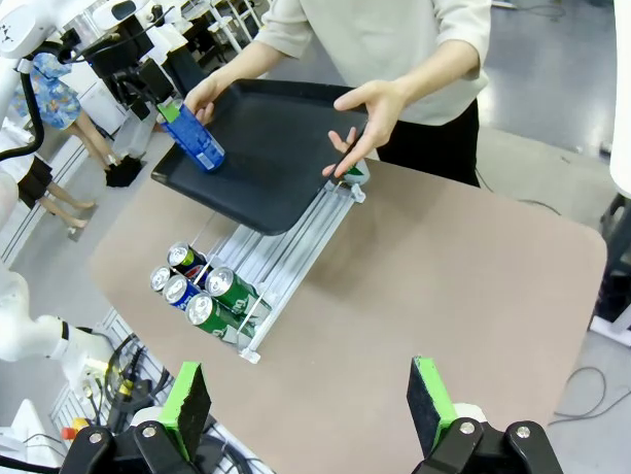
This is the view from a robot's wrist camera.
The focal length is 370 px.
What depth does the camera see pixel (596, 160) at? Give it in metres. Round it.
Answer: Approximately 1.49 m.
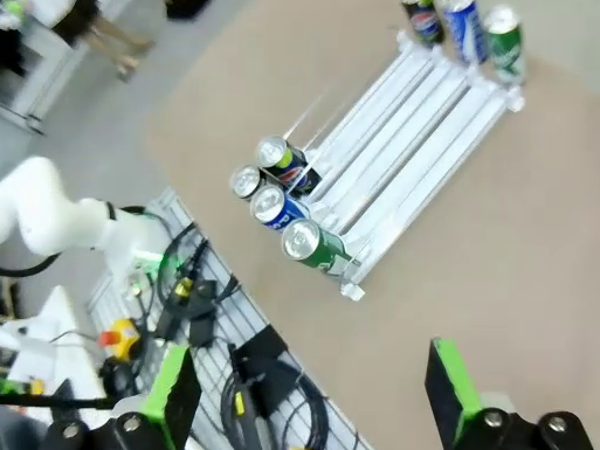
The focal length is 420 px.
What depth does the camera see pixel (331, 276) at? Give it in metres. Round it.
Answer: Approximately 0.61 m.
